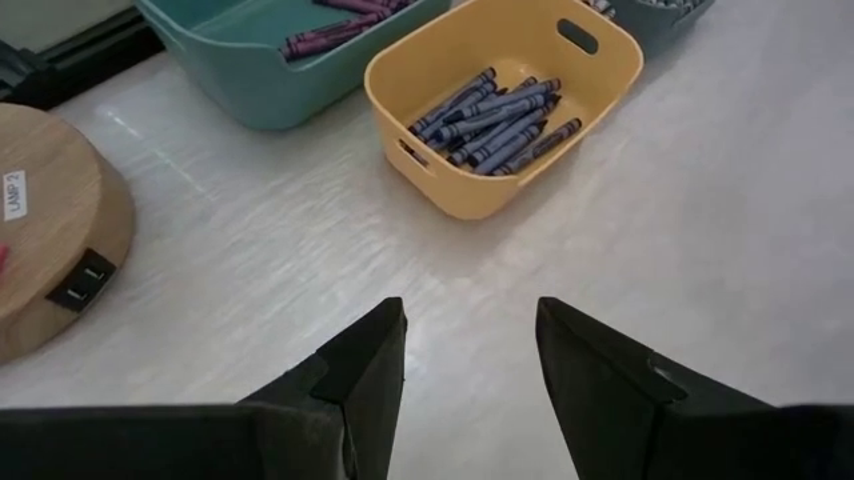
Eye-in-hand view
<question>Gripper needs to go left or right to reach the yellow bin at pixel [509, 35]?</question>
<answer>right</answer>
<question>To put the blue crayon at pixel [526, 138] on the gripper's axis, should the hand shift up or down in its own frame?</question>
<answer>up</answer>
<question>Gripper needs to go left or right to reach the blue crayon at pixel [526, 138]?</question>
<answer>right</answer>
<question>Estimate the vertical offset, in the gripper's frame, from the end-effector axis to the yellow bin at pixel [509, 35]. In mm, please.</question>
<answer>up by 90 millimetres</answer>
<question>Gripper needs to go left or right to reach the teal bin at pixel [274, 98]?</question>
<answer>left</answer>
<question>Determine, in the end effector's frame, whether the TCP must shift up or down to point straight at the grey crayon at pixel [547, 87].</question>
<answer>up</answer>
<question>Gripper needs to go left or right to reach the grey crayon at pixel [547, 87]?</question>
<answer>right</answer>
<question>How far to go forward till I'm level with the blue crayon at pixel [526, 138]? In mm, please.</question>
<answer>around 197 millimetres</answer>
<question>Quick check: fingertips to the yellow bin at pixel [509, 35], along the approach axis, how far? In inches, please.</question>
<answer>around 9.4 inches</answer>
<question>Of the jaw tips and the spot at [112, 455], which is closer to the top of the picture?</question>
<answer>the jaw tips</answer>
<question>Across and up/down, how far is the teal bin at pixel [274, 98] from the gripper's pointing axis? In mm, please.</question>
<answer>left by 101 millimetres and up by 50 millimetres</answer>
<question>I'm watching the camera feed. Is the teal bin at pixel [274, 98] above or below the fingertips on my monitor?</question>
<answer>above</answer>
